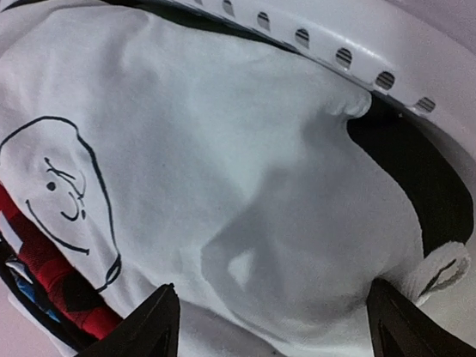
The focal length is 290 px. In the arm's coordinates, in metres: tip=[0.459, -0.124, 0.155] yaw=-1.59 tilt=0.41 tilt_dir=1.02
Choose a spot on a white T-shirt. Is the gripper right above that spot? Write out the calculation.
White T-shirt: pixel (210, 142)
Going straight down, the gripper lands at: (276, 296)
Offset right in the picture ≈ -0.032 m
Offset up in the picture ≈ 0.050 m
Picture right, in the arm's axes = (cos(yaw), sin(yaw)) = (cos(-1.59), sin(-1.59)) = (-0.019, -1.000)
Picture up, in the arm's axes = (-sin(yaw), cos(yaw)) = (1.000, -0.019)
Move = offset right × picture right + offset up × picture up = -0.032 × (-0.019, -1.000) + 0.050 × (1.000, -0.019) = (0.051, 0.031) m
Target = tip + move = (0.459, -0.124) + (0.051, 0.031) = (0.510, -0.093) m
Length of the move = √(0.051² + 0.031²) = 0.060 m
Lined up (within 0.02 m)? 0.060 ≥ 0.02, so no
